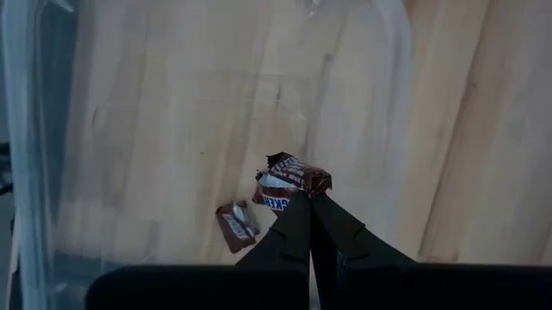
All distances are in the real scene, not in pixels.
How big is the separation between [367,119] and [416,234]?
137 mm

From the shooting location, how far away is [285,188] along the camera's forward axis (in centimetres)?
11.7

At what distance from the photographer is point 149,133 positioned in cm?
28.2

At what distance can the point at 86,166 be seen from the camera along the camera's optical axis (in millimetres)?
285

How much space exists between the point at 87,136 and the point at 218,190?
14.3cm

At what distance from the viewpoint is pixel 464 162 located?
293 millimetres

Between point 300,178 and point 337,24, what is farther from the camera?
point 337,24

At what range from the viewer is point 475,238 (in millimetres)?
304

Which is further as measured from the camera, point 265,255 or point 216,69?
point 216,69

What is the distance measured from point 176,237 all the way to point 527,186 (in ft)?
1.250

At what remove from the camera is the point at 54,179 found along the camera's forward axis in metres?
0.283

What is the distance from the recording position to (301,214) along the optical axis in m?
0.083

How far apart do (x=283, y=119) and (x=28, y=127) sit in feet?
0.810

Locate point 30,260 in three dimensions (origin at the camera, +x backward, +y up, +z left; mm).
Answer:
(-277, -103, 248)

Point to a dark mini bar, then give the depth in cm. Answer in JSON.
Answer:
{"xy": [289, 179], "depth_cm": 11.8}

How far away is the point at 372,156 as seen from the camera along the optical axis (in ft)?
0.950

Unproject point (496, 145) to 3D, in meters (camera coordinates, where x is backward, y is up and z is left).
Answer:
(-0.291, 0.012, -0.231)
